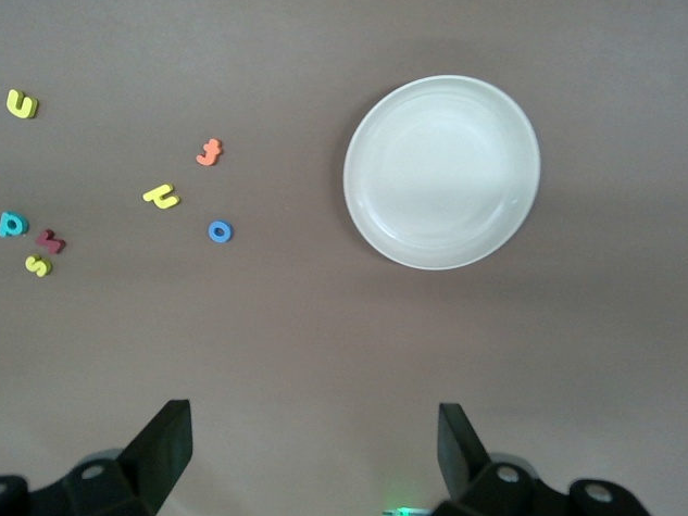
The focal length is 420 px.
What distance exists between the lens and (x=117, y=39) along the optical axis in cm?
41.7

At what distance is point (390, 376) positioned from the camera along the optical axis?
1.787ft

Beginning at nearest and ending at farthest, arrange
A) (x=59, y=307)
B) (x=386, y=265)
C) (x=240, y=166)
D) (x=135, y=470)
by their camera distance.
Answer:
(x=135, y=470)
(x=240, y=166)
(x=386, y=265)
(x=59, y=307)

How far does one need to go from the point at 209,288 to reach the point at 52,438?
1.151ft

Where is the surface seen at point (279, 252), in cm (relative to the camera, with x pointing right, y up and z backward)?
(-7.4, 0.6, -49.1)

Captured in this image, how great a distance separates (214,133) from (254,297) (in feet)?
0.637

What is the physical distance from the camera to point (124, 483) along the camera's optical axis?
0.106 meters

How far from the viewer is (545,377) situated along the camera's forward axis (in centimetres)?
53.7

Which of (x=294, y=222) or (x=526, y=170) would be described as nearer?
(x=526, y=170)

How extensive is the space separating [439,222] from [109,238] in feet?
1.256

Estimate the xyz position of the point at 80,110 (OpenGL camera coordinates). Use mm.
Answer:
(-278, 156, -442)

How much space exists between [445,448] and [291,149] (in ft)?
1.205

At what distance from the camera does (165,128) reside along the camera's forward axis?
0.446 meters

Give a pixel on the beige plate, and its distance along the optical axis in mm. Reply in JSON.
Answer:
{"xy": [441, 172], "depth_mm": 447}

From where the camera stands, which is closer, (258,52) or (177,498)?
(258,52)

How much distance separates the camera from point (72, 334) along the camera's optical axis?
1.768ft

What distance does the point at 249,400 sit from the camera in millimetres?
567

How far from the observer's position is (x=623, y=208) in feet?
1.502
